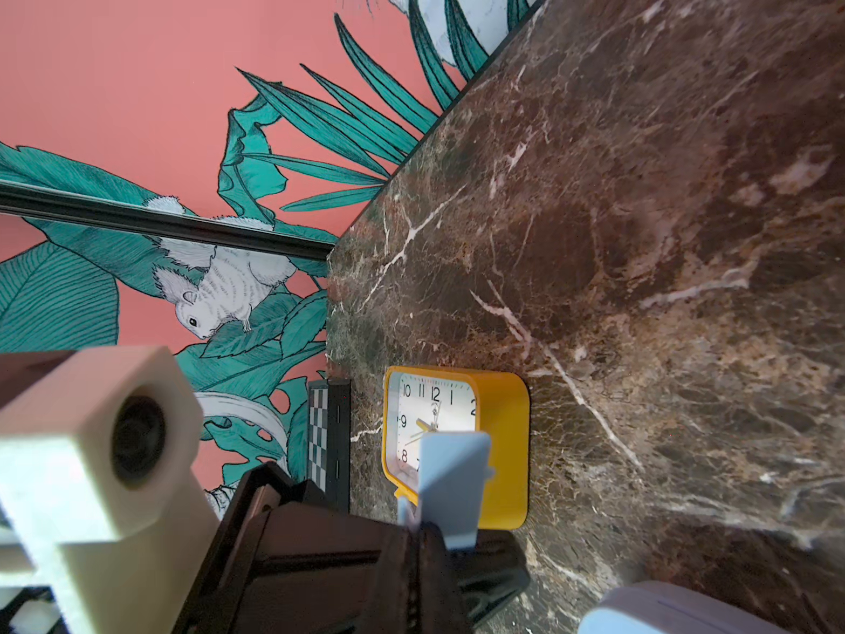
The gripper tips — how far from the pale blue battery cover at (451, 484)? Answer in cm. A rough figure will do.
2 cm
